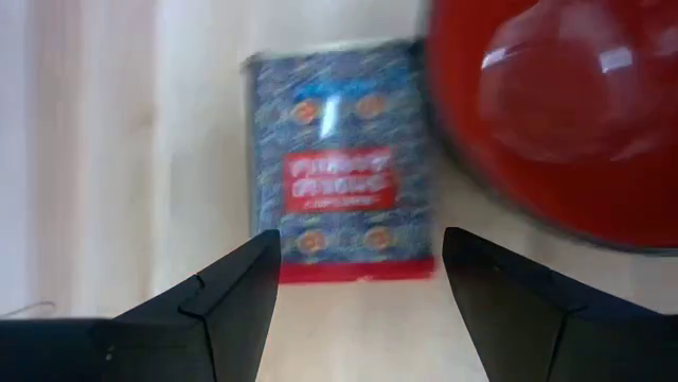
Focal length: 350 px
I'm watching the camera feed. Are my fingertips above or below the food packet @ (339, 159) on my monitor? below
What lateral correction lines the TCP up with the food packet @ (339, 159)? left: 1.0 centimeters
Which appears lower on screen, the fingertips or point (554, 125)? the fingertips
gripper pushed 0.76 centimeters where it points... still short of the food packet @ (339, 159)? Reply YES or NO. YES
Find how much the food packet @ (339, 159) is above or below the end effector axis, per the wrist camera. up: 2.4 centimeters
